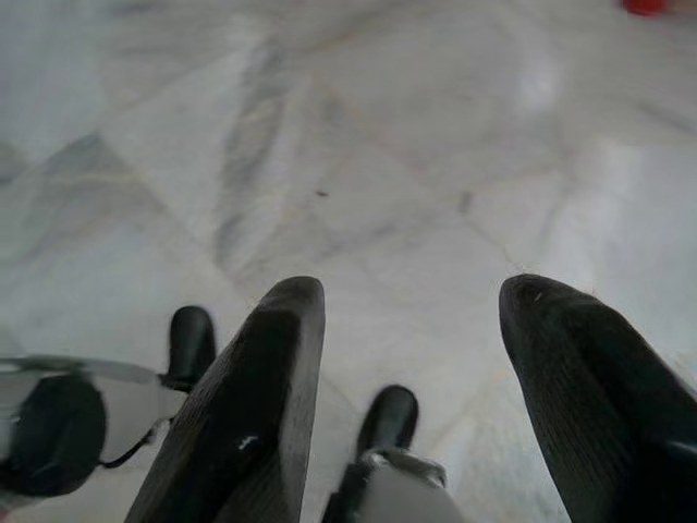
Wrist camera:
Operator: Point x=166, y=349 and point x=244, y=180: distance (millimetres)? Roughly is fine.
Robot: ~293 mm.
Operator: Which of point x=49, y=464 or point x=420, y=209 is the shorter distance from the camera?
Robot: Point x=49, y=464.
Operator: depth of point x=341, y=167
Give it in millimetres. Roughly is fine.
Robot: ~708 mm.
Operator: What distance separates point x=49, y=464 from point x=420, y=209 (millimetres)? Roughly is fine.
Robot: ~544 mm.
